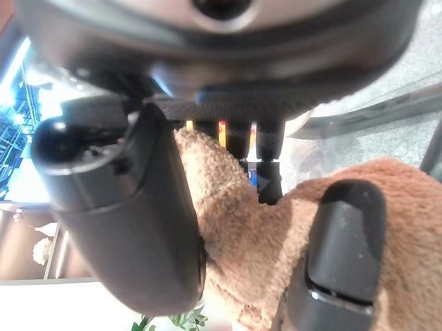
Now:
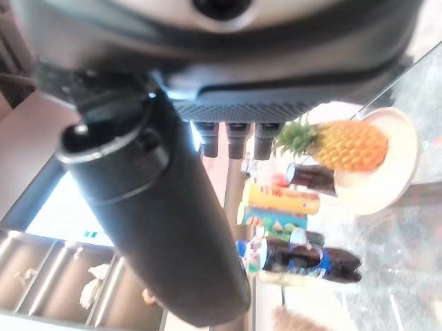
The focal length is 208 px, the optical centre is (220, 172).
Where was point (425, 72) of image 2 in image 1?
out of view
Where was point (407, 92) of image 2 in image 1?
hidden
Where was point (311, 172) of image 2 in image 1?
hidden
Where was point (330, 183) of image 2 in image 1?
hidden
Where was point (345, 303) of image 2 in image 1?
hidden
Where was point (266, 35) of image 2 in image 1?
on the gripper
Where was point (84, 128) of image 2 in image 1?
on the gripper
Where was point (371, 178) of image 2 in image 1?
hidden
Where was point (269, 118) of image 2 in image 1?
on the gripper
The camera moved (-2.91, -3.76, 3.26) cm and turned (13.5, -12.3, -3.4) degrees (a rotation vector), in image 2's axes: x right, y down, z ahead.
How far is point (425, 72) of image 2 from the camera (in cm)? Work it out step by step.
Match in image 1: out of view, so can't triangulate
Estimated depth ≈ 31.5 cm
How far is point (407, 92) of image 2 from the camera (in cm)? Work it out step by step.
Match in image 1: hidden, so can't triangulate
Estimated depth ≈ 34.1 cm
